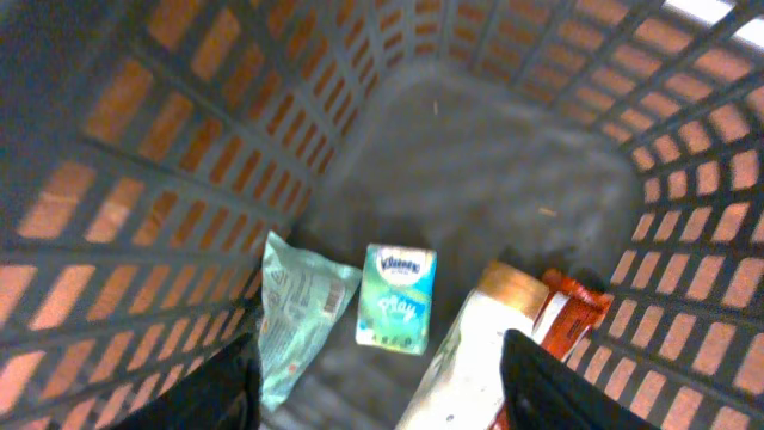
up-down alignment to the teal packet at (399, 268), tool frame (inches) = down by 3.5
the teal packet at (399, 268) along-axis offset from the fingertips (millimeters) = 171
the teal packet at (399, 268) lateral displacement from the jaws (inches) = right by 0.5
